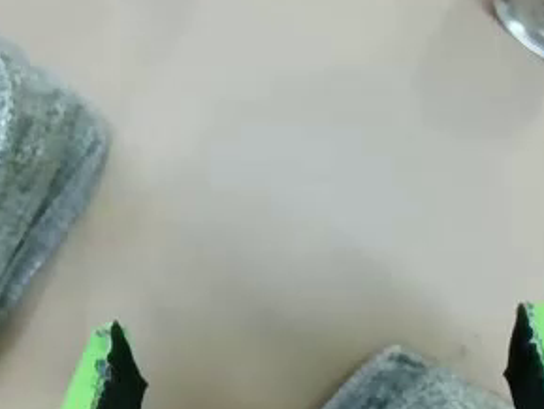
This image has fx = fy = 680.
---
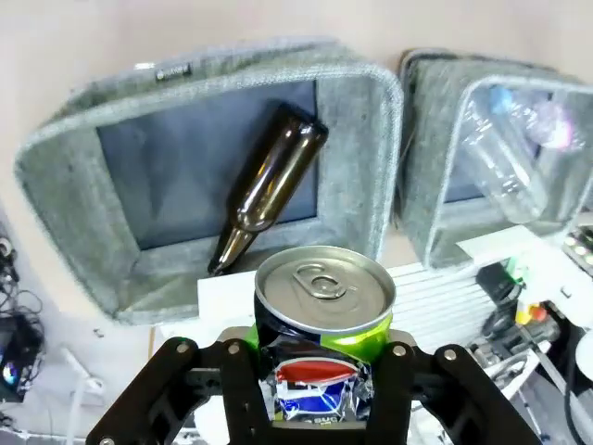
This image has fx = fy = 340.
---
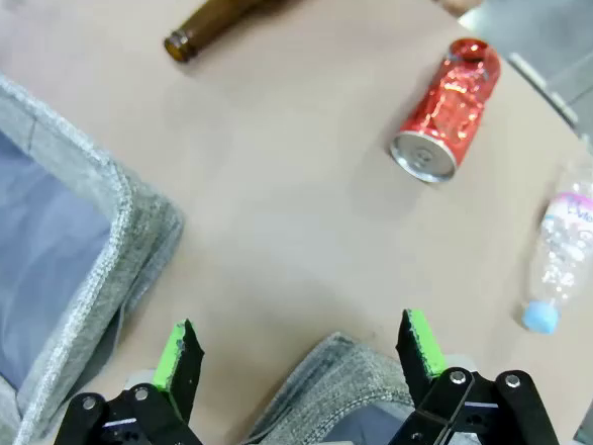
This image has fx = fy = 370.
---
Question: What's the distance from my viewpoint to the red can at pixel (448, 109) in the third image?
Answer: 23.7 cm

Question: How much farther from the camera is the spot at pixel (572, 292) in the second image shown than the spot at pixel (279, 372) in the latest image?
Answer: 36.3 cm

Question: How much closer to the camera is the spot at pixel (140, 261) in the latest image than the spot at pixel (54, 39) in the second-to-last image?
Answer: 3.1 cm

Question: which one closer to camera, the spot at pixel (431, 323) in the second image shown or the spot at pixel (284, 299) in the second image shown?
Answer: the spot at pixel (284, 299) in the second image shown

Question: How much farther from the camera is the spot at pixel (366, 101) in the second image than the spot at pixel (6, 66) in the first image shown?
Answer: 11.9 cm

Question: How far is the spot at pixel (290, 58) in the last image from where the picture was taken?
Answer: 27.4 cm

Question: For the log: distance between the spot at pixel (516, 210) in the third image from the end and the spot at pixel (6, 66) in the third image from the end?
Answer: 19.7 cm

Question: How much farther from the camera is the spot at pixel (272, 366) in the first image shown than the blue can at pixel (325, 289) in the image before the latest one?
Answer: 13.3 cm

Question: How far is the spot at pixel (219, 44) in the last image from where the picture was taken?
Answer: 26.7 cm

